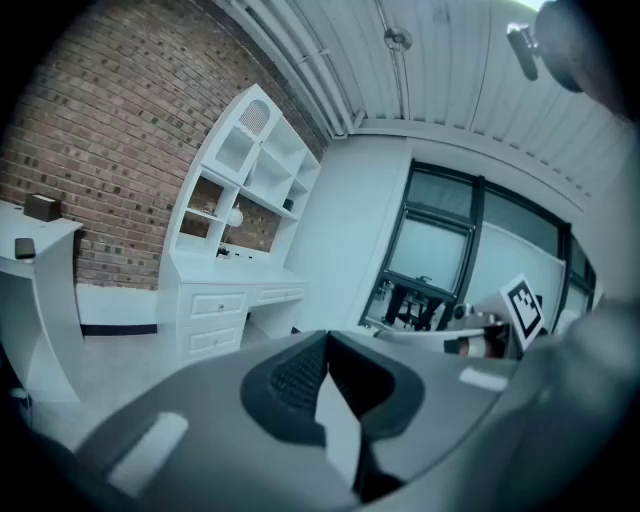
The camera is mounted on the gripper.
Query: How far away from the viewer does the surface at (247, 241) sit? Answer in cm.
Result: 139
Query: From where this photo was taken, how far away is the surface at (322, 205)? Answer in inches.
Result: 67
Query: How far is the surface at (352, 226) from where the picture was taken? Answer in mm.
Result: 1542
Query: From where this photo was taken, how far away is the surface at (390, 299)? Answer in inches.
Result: 69
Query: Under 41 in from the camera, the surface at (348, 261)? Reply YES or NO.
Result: NO
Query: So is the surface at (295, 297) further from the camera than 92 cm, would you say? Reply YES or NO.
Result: YES
